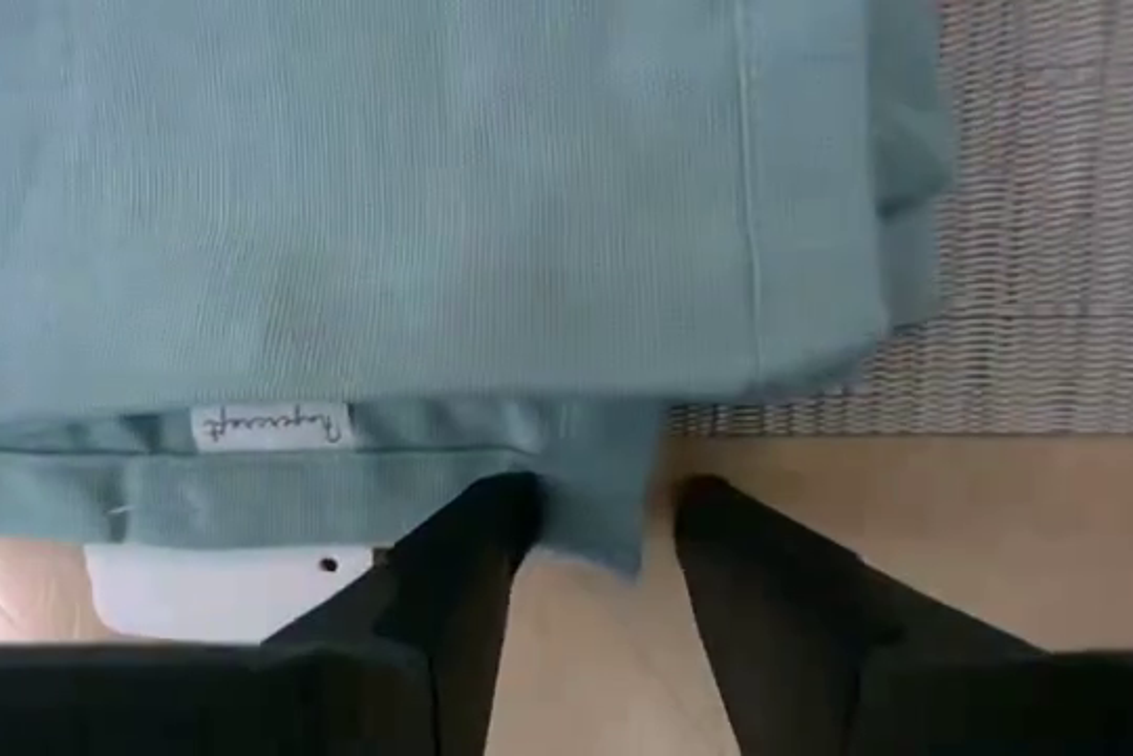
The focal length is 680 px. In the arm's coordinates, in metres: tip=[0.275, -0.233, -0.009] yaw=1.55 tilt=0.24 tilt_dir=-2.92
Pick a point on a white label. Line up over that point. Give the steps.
White label: at (269, 427)
Going straight down, the gripper lands at: (597, 503)
Error right in the picture ≈ -0.050 m
Error up in the picture ≈ 0.013 m
Picture right, in the arm's axes = (cos(yaw), sin(yaw)) = (cos(1.55), sin(1.55)) = (0.021, 1.000)
Picture up, in the arm's axes = (-sin(yaw), cos(yaw)) = (-1.000, 0.021)
Move = error right × picture right + error up × picture up = -0.050 × (0.021, 1.000) + 0.013 × (-1.000, 0.021) = (-0.014, -0.050) m
Goal = tip + move = (0.275, -0.233) + (-0.014, -0.050) = (0.261, -0.283) m
Distance to move = √((-0.014)² + (-0.050)²) = 0.052 m
Lined up before moving (within 0.02 m)? 0.052 ≥ 0.02, so no
